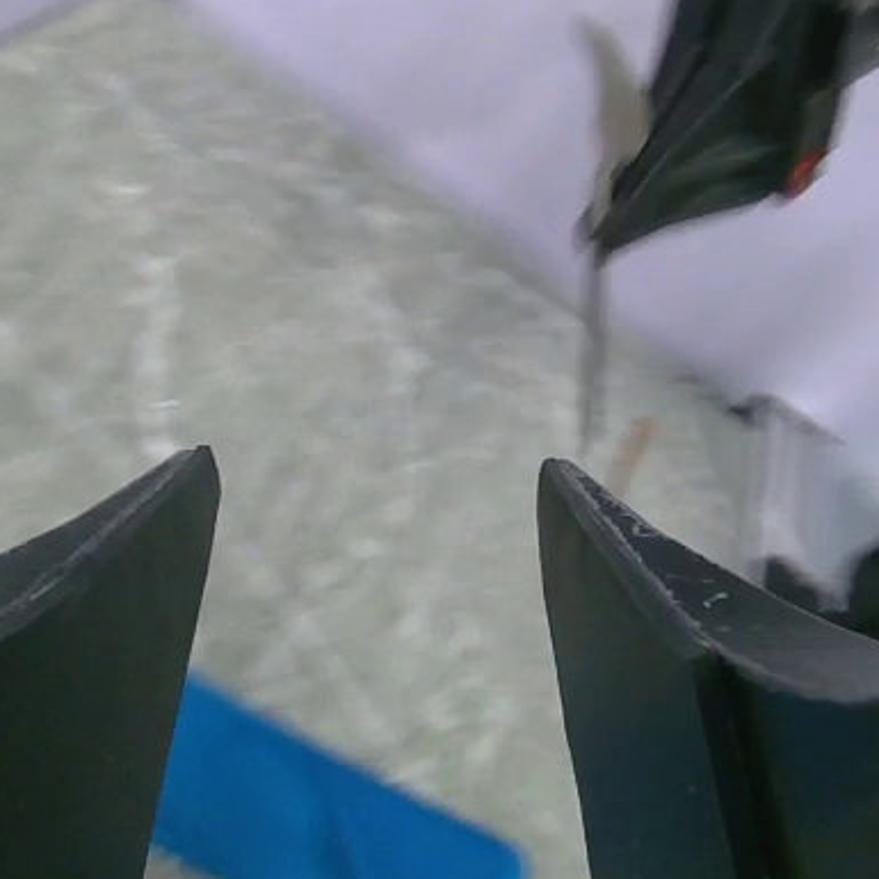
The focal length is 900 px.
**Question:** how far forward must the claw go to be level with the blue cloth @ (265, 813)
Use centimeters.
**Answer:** 2.7cm

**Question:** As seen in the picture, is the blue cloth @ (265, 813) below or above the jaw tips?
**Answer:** below

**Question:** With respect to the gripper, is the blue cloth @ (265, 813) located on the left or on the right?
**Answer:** left

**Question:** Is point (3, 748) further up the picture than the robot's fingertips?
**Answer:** no

